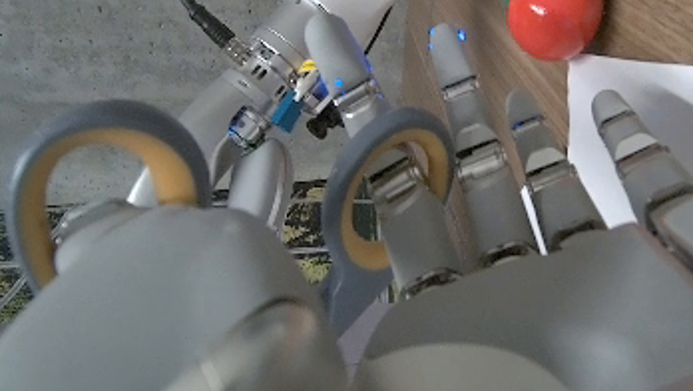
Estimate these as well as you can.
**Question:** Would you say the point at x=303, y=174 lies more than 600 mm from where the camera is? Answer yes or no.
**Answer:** Yes.

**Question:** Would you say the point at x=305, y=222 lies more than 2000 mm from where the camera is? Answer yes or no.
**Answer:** No.

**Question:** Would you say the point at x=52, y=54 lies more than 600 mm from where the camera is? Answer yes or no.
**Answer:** Yes.

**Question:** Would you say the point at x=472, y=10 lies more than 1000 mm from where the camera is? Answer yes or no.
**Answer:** No.

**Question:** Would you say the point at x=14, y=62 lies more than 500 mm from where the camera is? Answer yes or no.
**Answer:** Yes.

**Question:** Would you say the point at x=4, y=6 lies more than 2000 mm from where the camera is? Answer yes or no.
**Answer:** No.

